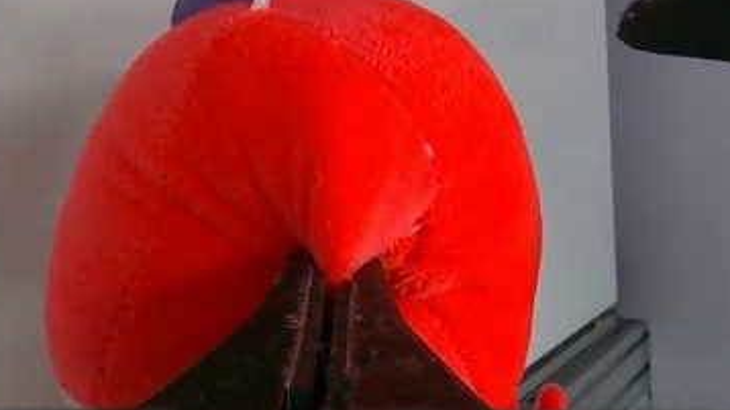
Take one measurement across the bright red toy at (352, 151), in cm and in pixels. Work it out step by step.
Real size ~ 8.8 cm
Edge pixels: (87, 150), (527, 152)
Apparent size = sqrt((527 - 87)**2 + (152 - 150)**2) = 440 px
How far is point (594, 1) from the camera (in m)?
0.620
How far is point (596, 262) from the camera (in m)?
0.633
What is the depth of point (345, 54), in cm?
14.5
